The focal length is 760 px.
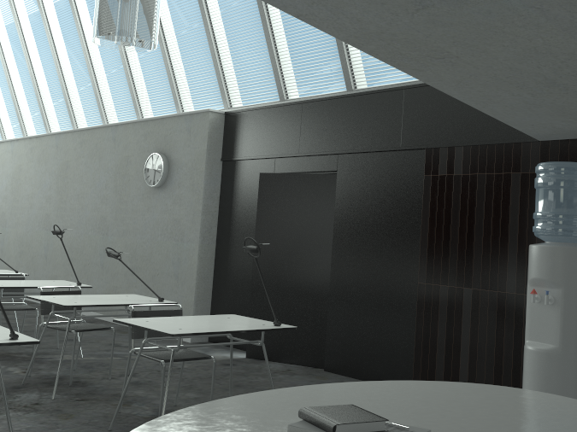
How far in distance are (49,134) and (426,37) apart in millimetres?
8999

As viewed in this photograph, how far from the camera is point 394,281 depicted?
20.8 ft

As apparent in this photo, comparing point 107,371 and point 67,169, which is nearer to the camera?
point 107,371

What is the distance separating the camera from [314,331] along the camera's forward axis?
710cm

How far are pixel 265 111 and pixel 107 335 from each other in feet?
10.00

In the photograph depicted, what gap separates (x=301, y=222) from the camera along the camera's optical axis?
722 cm

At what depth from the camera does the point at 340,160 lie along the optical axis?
6.95 m

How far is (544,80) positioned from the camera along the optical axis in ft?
13.5

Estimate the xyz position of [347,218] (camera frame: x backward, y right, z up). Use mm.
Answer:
(-6823, 533, -19)

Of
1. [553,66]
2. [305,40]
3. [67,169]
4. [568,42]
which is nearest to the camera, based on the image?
[568,42]

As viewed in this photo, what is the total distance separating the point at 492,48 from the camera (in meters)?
3.79

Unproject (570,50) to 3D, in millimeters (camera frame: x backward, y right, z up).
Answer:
(-3627, 1391, 815)

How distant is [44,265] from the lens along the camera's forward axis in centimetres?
1143

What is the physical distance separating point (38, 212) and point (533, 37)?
964 cm

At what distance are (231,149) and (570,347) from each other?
4636 millimetres

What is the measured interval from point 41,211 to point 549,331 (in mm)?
8830

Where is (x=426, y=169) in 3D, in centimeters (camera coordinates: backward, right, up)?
(-611, 113, 38)

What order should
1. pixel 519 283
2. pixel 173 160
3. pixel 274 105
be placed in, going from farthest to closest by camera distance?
pixel 173 160
pixel 274 105
pixel 519 283

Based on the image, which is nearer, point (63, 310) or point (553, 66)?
point (553, 66)

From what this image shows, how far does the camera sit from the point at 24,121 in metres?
12.9

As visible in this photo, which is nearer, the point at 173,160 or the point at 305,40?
the point at 305,40

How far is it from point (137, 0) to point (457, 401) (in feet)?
9.33

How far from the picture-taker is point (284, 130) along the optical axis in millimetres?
7607
